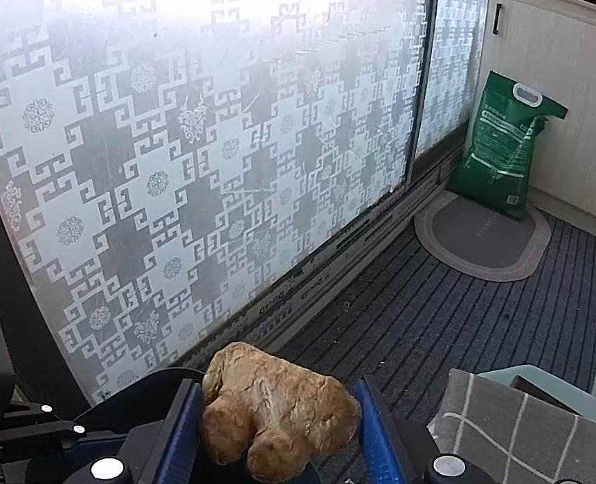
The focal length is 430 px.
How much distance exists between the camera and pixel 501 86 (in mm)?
1161

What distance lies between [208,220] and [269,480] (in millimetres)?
445

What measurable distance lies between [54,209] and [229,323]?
0.37 metres

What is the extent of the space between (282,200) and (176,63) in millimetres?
297

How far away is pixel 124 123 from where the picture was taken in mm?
369

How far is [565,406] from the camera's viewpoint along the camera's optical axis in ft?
0.62

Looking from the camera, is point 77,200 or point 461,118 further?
point 461,118

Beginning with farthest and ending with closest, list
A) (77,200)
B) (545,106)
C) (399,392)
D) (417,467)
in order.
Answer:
(545,106) > (399,392) > (77,200) > (417,467)

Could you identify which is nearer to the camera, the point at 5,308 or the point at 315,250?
the point at 5,308

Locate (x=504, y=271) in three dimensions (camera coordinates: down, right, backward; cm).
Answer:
(6.8, 53.5, -100.5)

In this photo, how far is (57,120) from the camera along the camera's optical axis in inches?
12.14

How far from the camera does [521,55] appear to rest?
109.5 cm

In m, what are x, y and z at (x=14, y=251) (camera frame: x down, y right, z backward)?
(0.003, -0.248, -0.314)

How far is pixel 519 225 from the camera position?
3.907 ft

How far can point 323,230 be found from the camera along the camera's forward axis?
0.80m

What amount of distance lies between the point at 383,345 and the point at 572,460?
650 millimetres

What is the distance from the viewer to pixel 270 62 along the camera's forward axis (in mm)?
498

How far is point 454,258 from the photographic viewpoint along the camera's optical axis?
1.04 metres

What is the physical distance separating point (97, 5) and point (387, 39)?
0.57 metres

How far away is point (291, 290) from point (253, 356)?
642 millimetres

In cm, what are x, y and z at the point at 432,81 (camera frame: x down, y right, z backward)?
(-44.3, 36.8, -106.7)

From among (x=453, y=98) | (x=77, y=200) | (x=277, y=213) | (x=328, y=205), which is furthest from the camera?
(x=453, y=98)

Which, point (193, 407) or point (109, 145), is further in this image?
point (109, 145)
